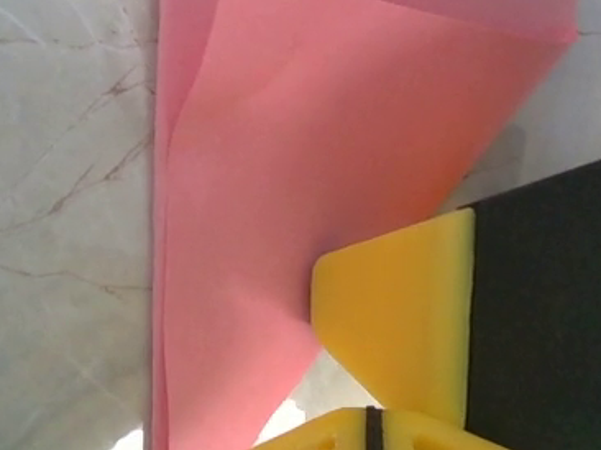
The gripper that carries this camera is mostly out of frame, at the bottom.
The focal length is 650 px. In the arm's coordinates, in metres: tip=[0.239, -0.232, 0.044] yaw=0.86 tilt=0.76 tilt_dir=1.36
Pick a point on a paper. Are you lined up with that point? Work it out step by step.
Paper: pixel (350, 102)
Going straight down, the gripper lands at: (275, 387)
Error right in the picture ≈ 0.016 m
Error up in the picture ≈ 0.051 m
Picture right, in the arm's axes = (cos(yaw), sin(yaw)) = (cos(0.86), sin(0.86)) = (0.652, 0.758)
Picture up, in the arm's axes = (-sin(yaw), cos(yaw)) = (-0.758, 0.652)
Move = error right · picture right + error up · picture up = 0.016 · (0.652, 0.758) + 0.051 · (-0.758, 0.652) = (-0.028, 0.045) m
New position = tip + move = (0.239, -0.232) + (-0.028, 0.045) = (0.211, -0.187) m
Distance to move = √((-0.028)² + 0.045²) = 0.053 m
Lined up (within 0.02 m)? 0.053 ≥ 0.02, so no
